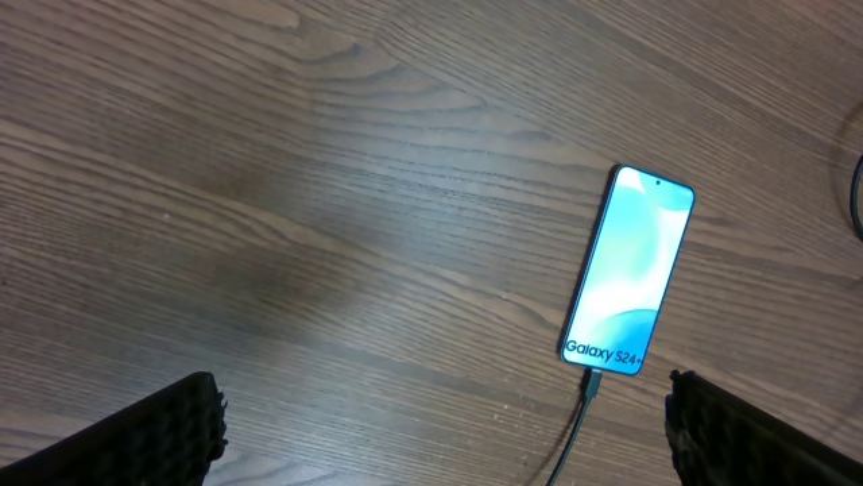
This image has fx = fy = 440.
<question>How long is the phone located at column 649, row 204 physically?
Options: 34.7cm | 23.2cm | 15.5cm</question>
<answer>15.5cm</answer>
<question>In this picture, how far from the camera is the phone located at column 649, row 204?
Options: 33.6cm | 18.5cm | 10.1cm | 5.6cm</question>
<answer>33.6cm</answer>
